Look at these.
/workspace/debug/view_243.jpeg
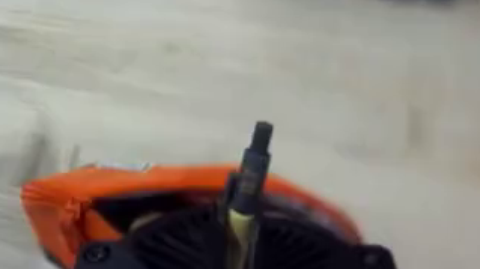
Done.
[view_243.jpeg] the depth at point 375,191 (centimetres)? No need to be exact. 40
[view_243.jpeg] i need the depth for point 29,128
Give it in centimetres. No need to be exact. 46
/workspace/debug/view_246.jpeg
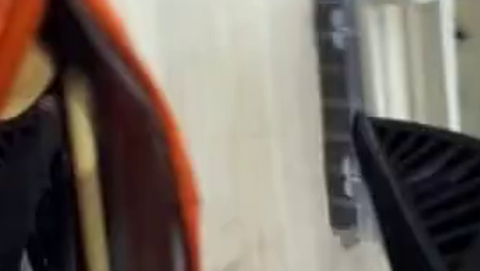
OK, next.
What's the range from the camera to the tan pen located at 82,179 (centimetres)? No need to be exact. 28
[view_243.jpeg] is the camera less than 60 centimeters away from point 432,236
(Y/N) Y
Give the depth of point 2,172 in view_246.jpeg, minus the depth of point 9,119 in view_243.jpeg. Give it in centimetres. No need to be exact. -31
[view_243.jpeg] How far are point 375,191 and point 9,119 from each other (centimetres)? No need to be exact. 30
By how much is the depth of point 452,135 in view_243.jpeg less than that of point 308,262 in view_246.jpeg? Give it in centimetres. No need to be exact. 6
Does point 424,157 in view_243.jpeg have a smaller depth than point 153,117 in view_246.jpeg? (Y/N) N
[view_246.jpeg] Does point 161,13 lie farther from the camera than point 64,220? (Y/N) Y
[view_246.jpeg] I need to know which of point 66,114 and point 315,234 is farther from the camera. point 315,234
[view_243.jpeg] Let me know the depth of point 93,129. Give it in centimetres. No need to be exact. 45
